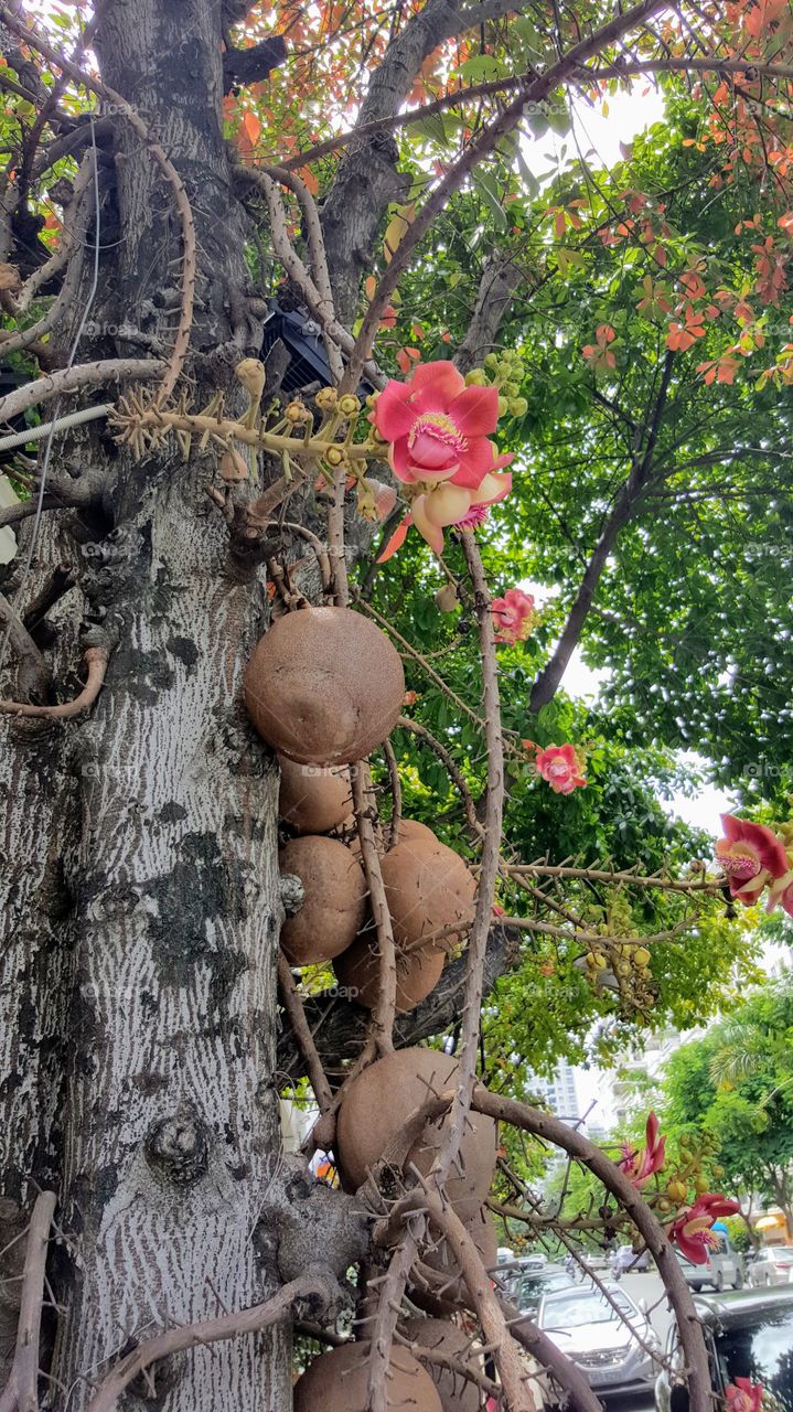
The range from the camera to the round brown fruit at (323,686) is 1.48 m.
From pixel (104,774) to the pink flower at (439,427) it is 0.51 m.
The distance from the camera to the pink flower at (439,427) is 1.33 m.
The vector from the round brown fruit at (323,686) to pixel (115,210) has a length of 0.89 m.
Of the two, pixel (115,210) and pixel (2,1131), the one nearest the camera is pixel (2,1131).
The distance between the lens and pixel (227,762) is 1.52 m.
